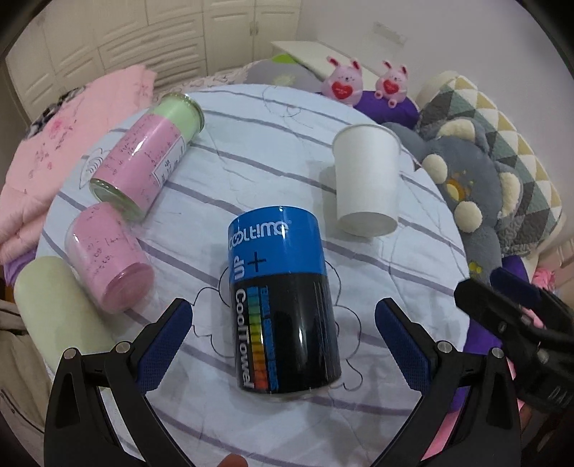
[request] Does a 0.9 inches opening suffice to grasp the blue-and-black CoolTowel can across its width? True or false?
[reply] false
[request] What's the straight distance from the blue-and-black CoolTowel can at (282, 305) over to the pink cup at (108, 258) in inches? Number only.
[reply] 4.8
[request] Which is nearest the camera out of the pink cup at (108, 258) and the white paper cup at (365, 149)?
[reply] pink cup
